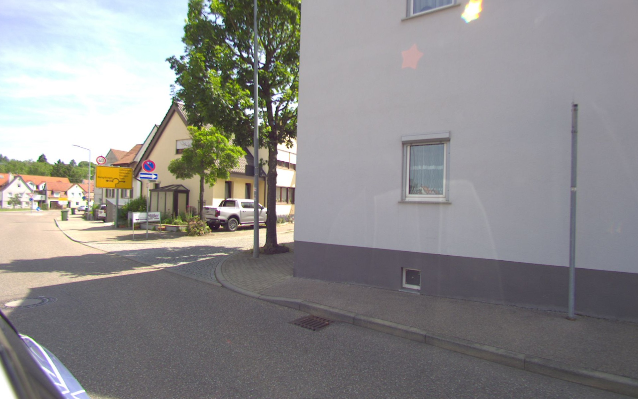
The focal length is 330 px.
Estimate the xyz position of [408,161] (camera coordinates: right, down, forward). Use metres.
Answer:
(1.68, -0.64, 5.89)

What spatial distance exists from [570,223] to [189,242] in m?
12.1

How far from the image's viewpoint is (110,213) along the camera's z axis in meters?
28.9

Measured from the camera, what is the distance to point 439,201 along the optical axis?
553 cm

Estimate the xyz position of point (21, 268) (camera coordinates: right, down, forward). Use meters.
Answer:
(-6.46, 1.50, 7.32)

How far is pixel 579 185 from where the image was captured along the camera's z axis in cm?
436

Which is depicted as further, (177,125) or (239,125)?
(177,125)

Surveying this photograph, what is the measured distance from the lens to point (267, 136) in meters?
10.2

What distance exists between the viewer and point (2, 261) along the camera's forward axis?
812 centimetres

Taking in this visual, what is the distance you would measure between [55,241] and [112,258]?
6.89 m

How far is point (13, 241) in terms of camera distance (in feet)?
43.5

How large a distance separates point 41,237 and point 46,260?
29.5 ft

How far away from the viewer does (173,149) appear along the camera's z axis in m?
23.3

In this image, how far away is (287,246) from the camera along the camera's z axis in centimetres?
1030

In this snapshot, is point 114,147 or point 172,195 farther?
point 114,147

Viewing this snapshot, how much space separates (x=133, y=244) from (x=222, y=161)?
6.42 metres

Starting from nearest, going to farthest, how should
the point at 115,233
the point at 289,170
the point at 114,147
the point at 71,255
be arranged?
the point at 71,255
the point at 115,233
the point at 289,170
the point at 114,147

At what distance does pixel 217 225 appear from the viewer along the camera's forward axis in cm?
2026

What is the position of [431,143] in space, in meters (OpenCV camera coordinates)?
(2.14, -0.97, 6.01)

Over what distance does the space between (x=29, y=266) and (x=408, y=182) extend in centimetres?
859

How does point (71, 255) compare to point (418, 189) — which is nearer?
point (418, 189)

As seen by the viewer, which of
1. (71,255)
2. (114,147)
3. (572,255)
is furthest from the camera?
(114,147)

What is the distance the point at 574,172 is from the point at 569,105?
906mm
